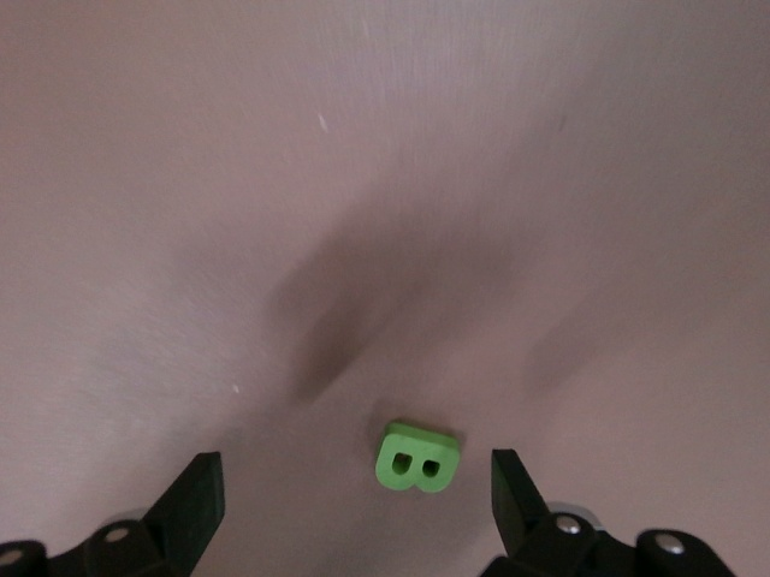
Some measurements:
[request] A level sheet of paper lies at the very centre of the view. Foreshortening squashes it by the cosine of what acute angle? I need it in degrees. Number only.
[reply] 15
